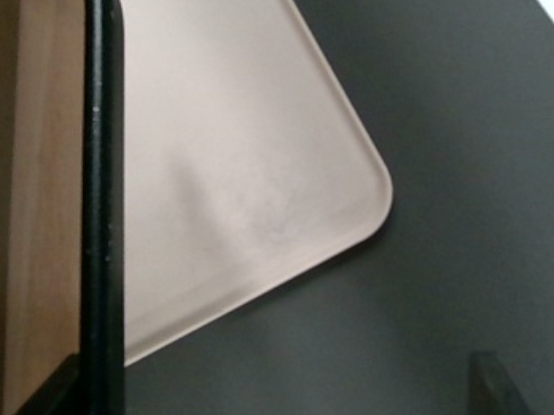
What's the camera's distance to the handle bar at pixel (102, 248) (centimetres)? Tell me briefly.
About 13.3 cm from the camera.

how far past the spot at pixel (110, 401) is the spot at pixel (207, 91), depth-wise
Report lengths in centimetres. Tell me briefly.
The spot at pixel (207, 91) is 28.1 cm farther back.

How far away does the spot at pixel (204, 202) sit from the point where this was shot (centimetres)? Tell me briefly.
It's 40.5 cm away.

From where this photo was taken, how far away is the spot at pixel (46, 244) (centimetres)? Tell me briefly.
About 18.0 cm.

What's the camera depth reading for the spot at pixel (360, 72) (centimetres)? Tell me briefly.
Estimated at 40.6 cm.

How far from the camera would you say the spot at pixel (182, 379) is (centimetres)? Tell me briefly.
39.4 cm, roughly.

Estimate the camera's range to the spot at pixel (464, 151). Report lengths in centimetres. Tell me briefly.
39.4 cm.

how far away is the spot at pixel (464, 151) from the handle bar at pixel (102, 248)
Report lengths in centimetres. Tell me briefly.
The distance is about 30.9 cm.

